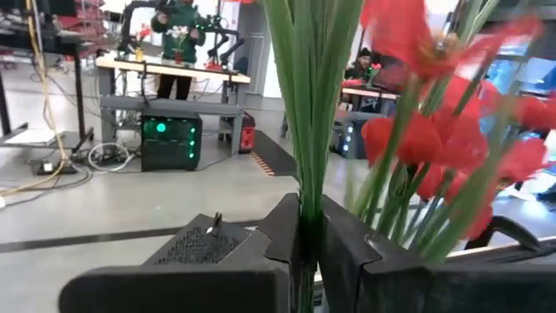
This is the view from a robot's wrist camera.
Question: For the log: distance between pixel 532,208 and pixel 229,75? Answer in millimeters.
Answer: Roughly 3507 mm

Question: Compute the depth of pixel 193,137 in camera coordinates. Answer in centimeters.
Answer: Roughly 251.6 cm

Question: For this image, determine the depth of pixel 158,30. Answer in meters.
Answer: Roughly 2.653 m

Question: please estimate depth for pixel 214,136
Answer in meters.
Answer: Roughly 3.525 m

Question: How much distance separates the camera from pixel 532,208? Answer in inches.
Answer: Roughly 119.6 in

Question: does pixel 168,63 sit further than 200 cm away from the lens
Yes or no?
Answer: Yes

